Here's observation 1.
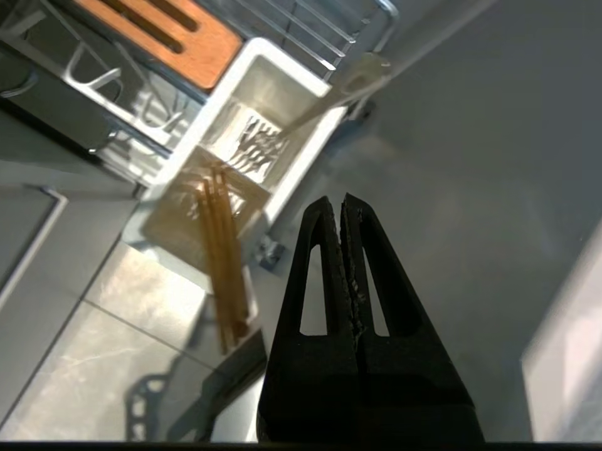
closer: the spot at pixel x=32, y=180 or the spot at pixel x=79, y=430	the spot at pixel x=32, y=180
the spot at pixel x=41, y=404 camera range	84 cm
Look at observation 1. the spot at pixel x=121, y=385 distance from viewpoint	86 cm
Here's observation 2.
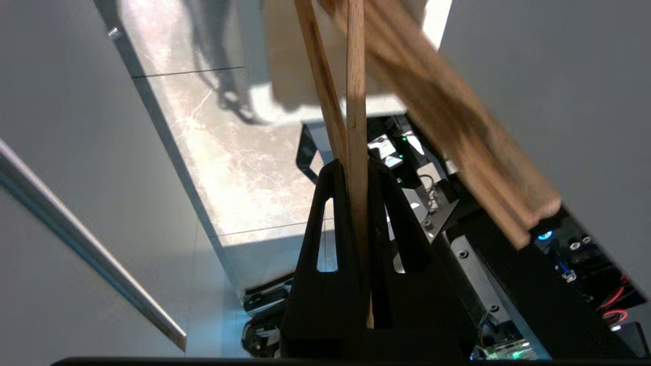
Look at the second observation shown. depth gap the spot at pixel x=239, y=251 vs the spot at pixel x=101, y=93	74 cm
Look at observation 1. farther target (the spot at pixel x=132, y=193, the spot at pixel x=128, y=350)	the spot at pixel x=128, y=350
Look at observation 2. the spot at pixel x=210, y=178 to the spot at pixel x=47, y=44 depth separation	55 cm
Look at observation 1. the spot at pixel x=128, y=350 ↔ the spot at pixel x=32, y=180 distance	58 cm
